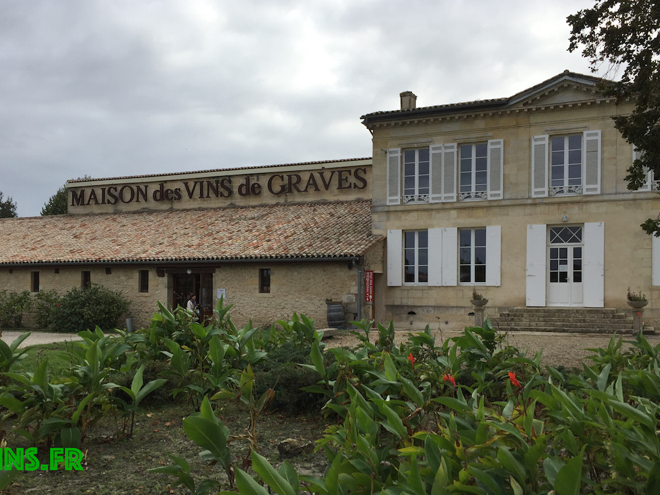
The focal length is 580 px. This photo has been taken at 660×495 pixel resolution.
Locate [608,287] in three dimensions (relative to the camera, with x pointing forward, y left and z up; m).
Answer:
(15.79, -7.40, -1.07)

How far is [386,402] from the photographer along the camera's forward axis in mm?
2721

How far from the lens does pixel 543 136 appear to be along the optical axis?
53.6 feet

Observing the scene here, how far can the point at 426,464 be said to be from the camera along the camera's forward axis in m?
2.04

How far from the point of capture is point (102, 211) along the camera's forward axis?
84.5ft

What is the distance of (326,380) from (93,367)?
5.38ft

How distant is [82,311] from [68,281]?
104 inches

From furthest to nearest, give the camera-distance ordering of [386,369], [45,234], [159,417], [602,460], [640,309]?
[45,234] > [640,309] > [159,417] > [386,369] > [602,460]

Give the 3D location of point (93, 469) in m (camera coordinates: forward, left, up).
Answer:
(3.72, 1.54, -1.44)

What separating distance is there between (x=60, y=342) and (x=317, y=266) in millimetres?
7069

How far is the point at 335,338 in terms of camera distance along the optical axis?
1306cm

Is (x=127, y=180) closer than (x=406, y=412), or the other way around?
(x=406, y=412)

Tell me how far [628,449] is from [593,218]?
594 inches

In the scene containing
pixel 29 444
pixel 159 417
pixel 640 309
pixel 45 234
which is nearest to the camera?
pixel 29 444

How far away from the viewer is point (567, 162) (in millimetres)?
16294

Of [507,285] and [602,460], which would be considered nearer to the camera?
[602,460]

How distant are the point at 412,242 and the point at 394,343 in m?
12.4

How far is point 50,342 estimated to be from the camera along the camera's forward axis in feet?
44.5

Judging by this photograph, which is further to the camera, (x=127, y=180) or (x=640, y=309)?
(x=127, y=180)

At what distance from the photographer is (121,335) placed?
5.40 meters

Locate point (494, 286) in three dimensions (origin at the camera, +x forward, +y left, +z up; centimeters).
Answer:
(1657, -461, -110)

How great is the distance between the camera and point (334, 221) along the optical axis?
64.3 feet

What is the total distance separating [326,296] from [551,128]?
7.77 meters
